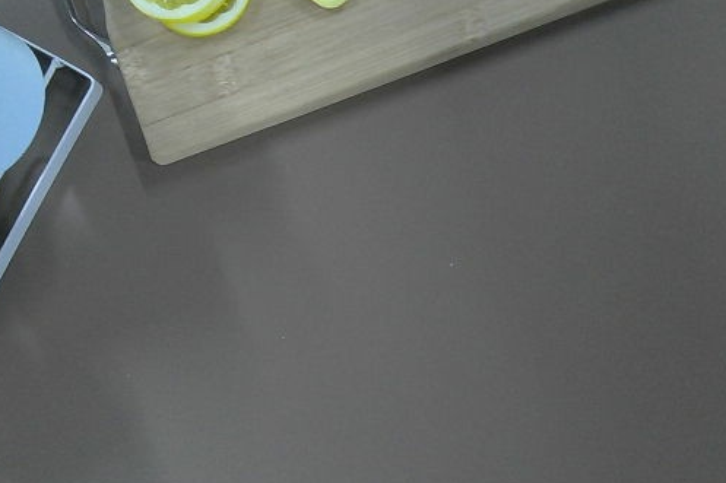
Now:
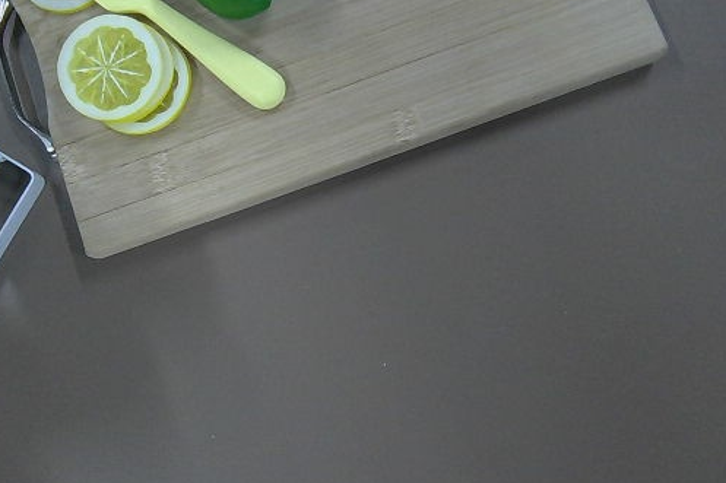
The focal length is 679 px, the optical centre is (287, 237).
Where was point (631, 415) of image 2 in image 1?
[693, 307]
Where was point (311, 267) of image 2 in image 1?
[377, 170]
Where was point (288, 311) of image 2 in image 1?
[354, 214]
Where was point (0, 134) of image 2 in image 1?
[56, 40]
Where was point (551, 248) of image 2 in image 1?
[616, 147]
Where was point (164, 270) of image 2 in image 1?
[228, 176]
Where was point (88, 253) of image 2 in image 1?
[153, 158]
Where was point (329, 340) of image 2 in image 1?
[396, 242]
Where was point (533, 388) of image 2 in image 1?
[598, 284]
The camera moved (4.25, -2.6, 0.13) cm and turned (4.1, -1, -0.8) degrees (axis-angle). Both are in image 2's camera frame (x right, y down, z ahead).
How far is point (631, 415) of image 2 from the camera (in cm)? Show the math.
Match in image 1: (693, 307)
Lens distortion: small
With the camera's turn undone = (693, 307) rotated by (-4.1, 1, 0.8) degrees = (712, 363)
Parallax in x = 712 - 631 = 81 px
Pixels from centre = 712 - 287 = 425 px
Depth = (focal length × move right - pixels from centre × move ahead) / parallax = (679 × 4.25 - 425 × 0.13) / 81 = (2885.75 - 55.25) / 81 = 2830.5 / 81 = 34.9 cm
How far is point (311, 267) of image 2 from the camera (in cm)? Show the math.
Match in image 1: (377, 170)
Lens distortion: small
With the camera's turn undone = (377, 170) rotated by (-4.1, 1, 0.8) degrees = (389, 220)
Parallax in x = 389 - 311 = 78 px
Pixels from centre = 389 - 287 = 102 px
Depth = (focal length × move right - pixels from centre × move ahead) / parallax = (679 × 4.25 - 102 × 0.13) / 78 = (2885.75 - 13.26) / 78 = 2872.49 / 78 = 36.8 cm
